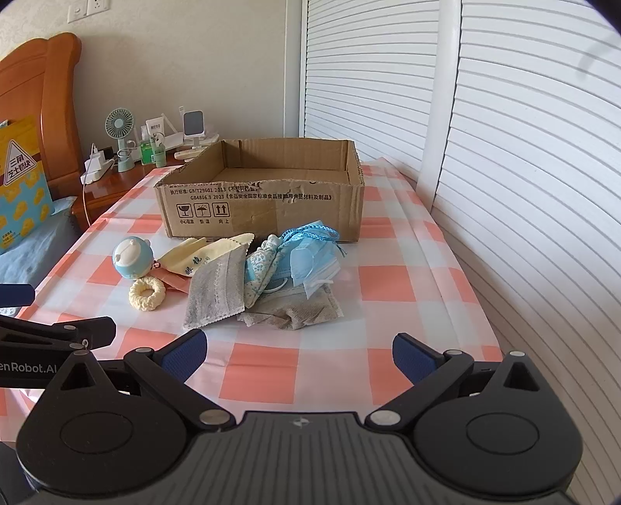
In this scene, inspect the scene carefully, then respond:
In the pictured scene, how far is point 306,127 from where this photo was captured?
3.452 ft

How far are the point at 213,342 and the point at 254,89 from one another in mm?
1062

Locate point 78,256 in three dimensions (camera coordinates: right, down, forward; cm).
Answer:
(-32.9, -1.5, 33.7)

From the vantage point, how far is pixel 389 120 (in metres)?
0.586

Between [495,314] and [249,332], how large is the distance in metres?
0.383

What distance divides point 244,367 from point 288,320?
0.058 m

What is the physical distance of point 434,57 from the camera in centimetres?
39.2

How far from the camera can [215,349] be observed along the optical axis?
233 mm

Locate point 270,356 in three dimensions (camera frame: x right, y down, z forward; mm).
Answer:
(-24, 73, 228)

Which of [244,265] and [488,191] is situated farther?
[488,191]

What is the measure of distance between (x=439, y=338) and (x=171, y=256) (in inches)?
11.42

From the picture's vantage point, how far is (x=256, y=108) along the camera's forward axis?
1029 millimetres

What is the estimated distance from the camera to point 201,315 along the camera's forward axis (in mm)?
245

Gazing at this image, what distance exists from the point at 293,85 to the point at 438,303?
1061mm

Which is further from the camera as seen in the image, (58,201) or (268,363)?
(58,201)

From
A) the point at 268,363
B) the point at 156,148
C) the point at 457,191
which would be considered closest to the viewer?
the point at 268,363

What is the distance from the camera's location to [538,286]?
29.6 centimetres

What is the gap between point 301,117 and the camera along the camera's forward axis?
3.487 feet

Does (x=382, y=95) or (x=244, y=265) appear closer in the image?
(x=244, y=265)

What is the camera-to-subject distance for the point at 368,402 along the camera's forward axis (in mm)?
189

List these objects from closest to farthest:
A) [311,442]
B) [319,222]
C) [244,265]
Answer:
[311,442] < [244,265] < [319,222]

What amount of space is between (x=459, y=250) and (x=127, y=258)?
1.598 ft

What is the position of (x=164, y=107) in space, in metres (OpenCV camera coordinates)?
(-0.513, -0.605, 0.890)
